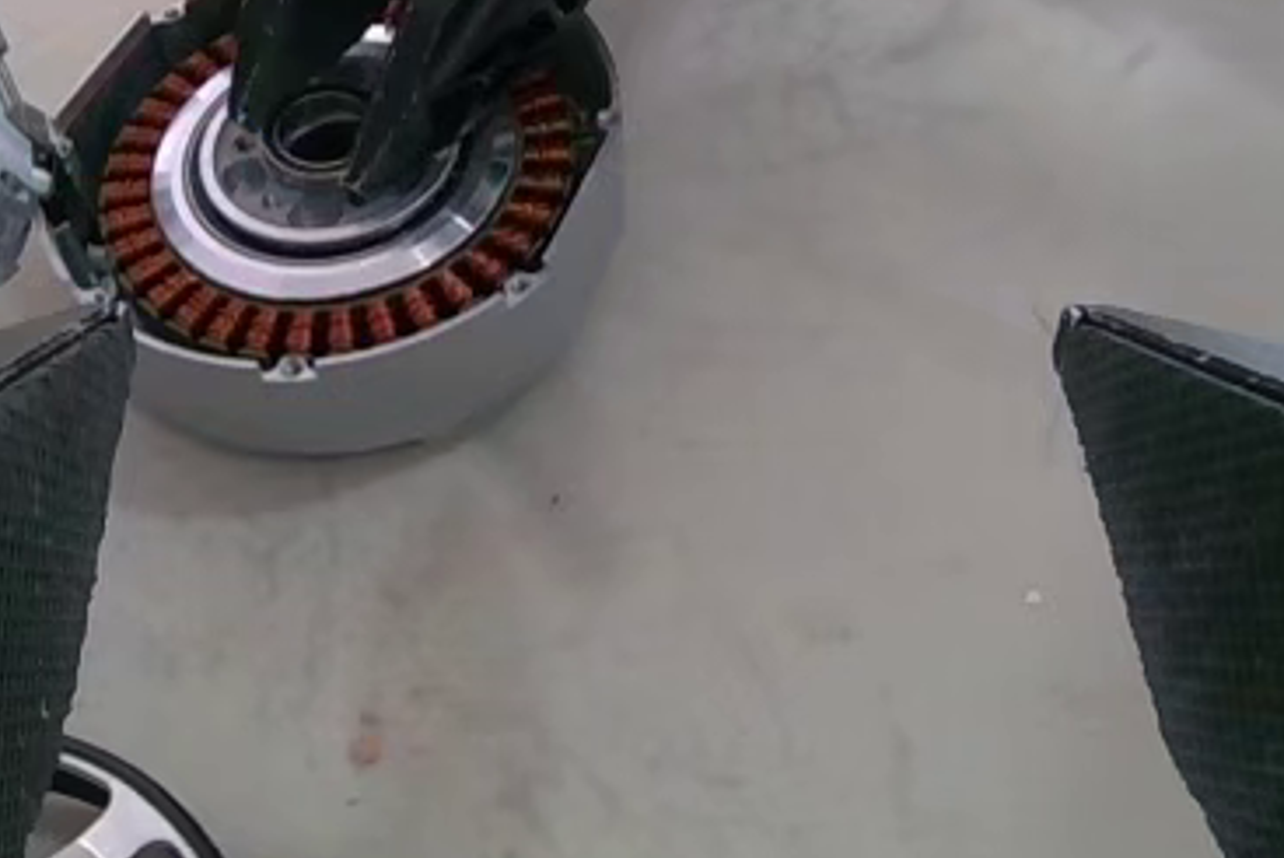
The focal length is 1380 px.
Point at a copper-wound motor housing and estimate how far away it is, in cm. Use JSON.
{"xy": [313, 320], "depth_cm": 20.2}
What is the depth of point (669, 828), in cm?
17.6
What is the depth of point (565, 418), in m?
0.216
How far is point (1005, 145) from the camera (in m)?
0.242
